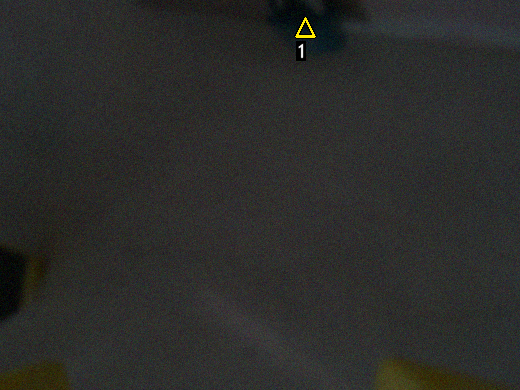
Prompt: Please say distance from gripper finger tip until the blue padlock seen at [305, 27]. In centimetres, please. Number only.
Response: 11.9

